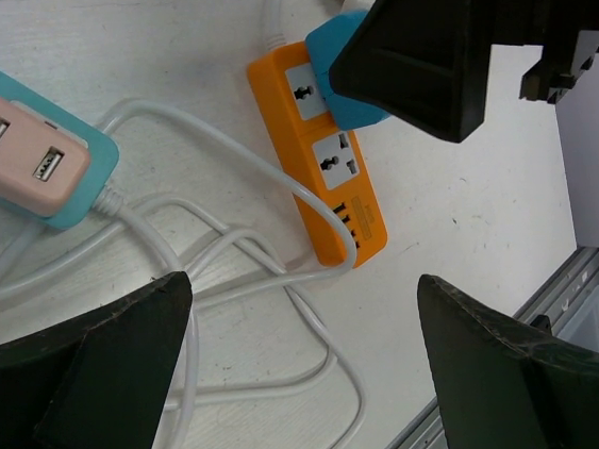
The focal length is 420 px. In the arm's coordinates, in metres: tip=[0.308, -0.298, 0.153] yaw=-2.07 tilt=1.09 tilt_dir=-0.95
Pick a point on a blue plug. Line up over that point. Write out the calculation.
Blue plug: at (327, 40)
Going straight down, the gripper lands at: (169, 271)
Gap right in the image: about 0.071 m
Gap up in the image: about 0.139 m
Image right, in the arm's axes = (cos(yaw), sin(yaw)) = (cos(-2.07), sin(-2.07)) = (-0.479, -0.878)
Image up, in the arm's axes = (-sin(yaw), cos(yaw)) = (0.878, -0.479)
Move = gap right * image right + gap up * image up = 0.071 * (-0.479, -0.878) + 0.139 * (0.878, -0.479) = (0.088, -0.129) m
Goal = tip + move = (0.308, -0.298) + (0.088, -0.129) = (0.396, -0.427) m
Length of the move = sqrt(0.088^2 + (-0.129)^2) = 0.156 m
Lined up already (within 0.02 m)? 0.156 >= 0.02, so no
